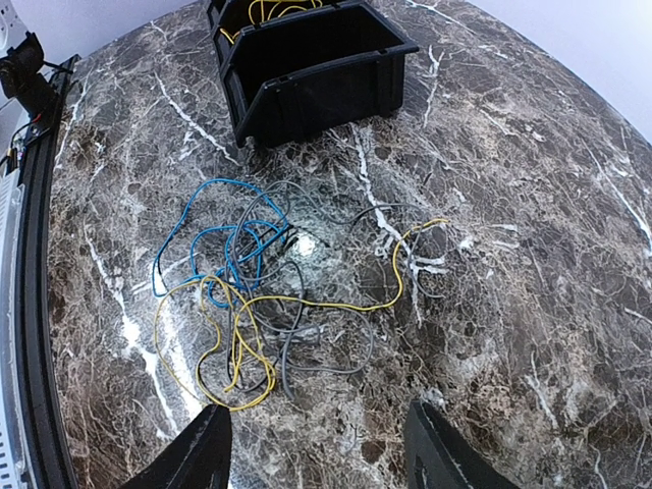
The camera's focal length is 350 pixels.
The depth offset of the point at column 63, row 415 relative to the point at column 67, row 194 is -12.4 cm.
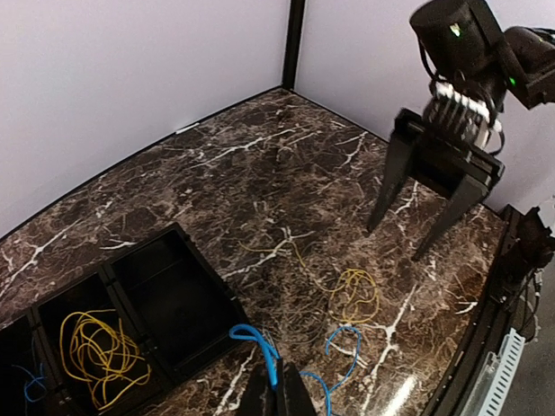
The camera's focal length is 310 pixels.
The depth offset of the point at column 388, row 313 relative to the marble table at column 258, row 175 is -17.3 cm.
